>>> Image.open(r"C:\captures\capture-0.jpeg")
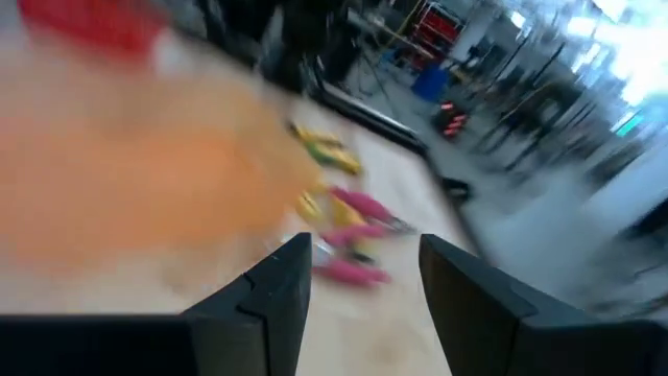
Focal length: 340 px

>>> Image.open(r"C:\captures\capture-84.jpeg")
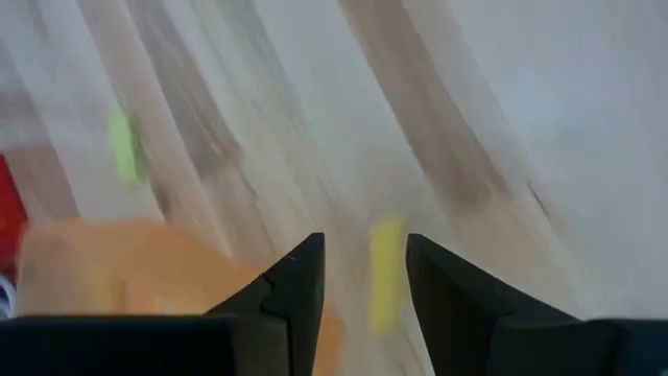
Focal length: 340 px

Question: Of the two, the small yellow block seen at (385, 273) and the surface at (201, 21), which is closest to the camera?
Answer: The small yellow block seen at (385, 273) is closer to the camera.

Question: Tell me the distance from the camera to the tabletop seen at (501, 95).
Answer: Roughly 0.14 m.

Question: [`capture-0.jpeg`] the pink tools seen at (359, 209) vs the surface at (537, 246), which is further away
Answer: Farther: the surface at (537, 246)

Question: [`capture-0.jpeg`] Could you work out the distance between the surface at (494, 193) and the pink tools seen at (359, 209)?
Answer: That's roughly 4.02 m.

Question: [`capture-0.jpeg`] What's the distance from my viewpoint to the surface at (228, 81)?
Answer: Around 0.58 m.

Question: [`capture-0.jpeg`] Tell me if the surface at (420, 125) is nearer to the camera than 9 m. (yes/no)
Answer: Yes.

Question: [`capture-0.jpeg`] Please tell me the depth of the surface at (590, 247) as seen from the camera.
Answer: 3.47 m from the camera.

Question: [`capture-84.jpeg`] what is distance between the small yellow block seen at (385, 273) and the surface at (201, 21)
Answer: approx 0.18 m

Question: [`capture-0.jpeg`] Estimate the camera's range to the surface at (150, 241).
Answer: Roughly 0.26 m from the viewpoint.

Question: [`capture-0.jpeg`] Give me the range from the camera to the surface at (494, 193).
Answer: I'd say 3.98 m.

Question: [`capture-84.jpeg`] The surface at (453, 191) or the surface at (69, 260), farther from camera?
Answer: The surface at (69, 260), it's more distant.

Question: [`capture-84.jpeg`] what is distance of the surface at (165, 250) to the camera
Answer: It's about 0.23 m away.

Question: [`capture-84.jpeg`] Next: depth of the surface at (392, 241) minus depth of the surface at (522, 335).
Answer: The surface at (392, 241) is farther by 0.12 m.

